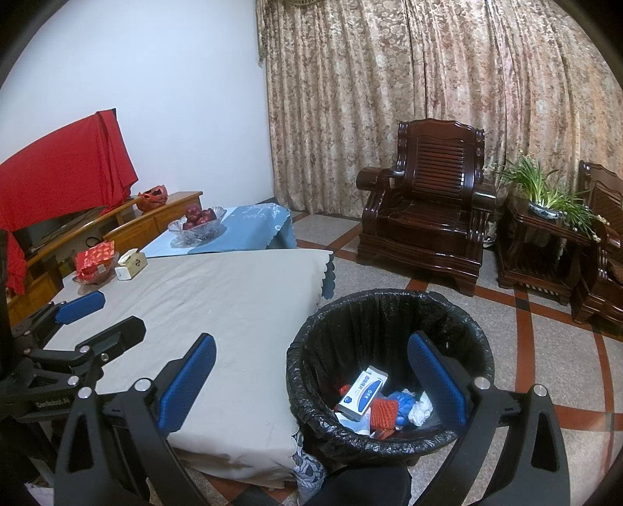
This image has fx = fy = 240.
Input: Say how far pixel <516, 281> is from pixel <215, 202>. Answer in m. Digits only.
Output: 2.58
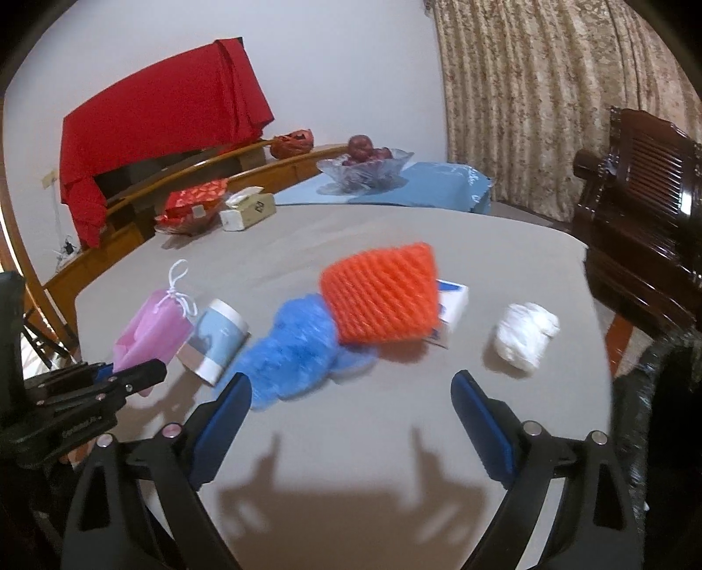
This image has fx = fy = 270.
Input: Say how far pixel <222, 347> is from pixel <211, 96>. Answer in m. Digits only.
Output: 1.38
